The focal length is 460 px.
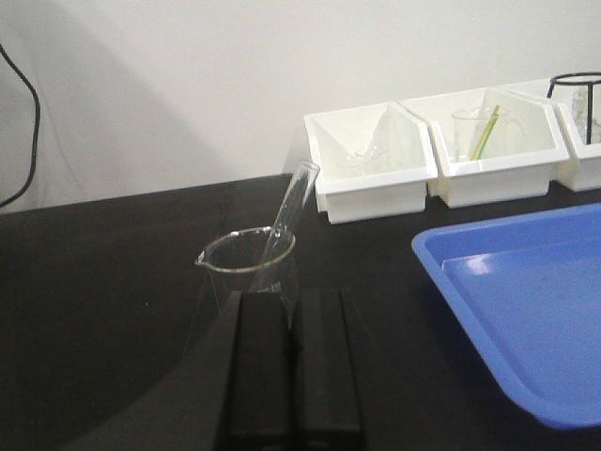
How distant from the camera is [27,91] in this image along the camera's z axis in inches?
32.43

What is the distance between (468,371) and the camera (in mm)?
344

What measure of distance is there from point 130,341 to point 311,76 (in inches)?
21.43

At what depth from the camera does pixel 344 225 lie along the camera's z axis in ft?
2.022

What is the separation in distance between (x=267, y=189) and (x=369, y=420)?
731mm

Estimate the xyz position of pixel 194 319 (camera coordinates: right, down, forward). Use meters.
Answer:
(-0.087, 0.113, 0.464)

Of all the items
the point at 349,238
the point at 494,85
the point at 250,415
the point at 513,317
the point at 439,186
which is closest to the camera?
the point at 250,415

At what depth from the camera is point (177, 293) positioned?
20.37 inches

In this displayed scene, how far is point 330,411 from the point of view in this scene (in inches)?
2.93

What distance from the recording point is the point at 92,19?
781 millimetres

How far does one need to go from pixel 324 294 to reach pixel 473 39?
805 mm

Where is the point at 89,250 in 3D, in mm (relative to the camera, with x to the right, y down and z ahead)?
(-275, 62, 670)

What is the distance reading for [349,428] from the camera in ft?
0.232

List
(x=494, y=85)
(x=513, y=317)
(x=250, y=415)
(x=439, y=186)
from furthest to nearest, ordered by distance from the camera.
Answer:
(x=494, y=85), (x=439, y=186), (x=513, y=317), (x=250, y=415)

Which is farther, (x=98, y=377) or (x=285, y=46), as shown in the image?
(x=285, y=46)

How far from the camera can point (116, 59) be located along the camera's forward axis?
0.804 metres

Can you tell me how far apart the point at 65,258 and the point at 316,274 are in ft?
1.223

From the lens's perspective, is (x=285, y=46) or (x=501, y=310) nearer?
(x=501, y=310)

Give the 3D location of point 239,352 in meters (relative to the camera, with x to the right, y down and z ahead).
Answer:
(-0.008, 0.028, 0.091)

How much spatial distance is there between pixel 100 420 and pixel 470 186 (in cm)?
48.4

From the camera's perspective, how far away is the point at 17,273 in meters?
0.636

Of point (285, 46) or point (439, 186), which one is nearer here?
point (439, 186)

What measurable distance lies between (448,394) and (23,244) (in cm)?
66.7
